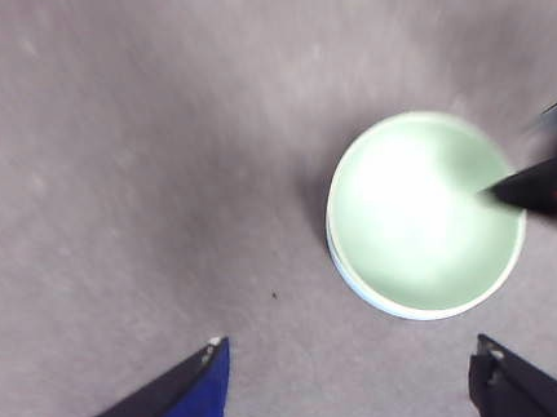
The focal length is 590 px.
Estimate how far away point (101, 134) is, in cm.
49.5
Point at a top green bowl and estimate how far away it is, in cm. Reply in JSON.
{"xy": [421, 243], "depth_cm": 46.9}
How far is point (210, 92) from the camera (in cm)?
51.1
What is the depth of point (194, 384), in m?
0.11
